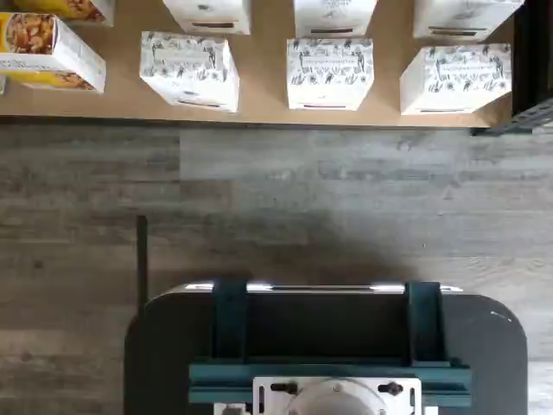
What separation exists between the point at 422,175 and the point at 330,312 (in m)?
0.430

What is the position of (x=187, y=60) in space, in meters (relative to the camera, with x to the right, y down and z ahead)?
(-0.136, -0.218, 0.734)

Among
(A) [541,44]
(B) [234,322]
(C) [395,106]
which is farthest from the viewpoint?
(C) [395,106]

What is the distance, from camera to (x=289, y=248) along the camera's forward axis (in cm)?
98.0

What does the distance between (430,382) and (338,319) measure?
12.8cm

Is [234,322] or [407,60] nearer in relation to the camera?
[234,322]

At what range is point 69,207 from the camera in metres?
0.990

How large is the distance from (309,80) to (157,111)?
12.56 inches

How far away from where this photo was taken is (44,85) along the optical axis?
89.1cm

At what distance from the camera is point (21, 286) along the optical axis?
992 millimetres

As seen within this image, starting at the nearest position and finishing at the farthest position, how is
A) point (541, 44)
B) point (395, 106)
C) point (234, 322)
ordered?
point (234, 322)
point (541, 44)
point (395, 106)

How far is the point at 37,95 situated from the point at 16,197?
202mm

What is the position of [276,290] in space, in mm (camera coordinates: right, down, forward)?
(-9, 94, 659)

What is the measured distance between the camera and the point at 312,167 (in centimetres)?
98.1

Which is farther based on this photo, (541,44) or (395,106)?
(395,106)

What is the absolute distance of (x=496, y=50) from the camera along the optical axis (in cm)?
72.4

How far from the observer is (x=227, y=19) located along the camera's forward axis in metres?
0.857

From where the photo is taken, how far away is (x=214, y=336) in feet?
2.044

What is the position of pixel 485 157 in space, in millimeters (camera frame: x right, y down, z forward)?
(374, -110, 974)

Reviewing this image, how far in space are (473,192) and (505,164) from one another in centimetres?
7.8

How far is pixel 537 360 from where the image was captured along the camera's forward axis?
0.966 m

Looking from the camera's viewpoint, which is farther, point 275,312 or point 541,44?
point 541,44

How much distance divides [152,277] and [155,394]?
14.25 inches
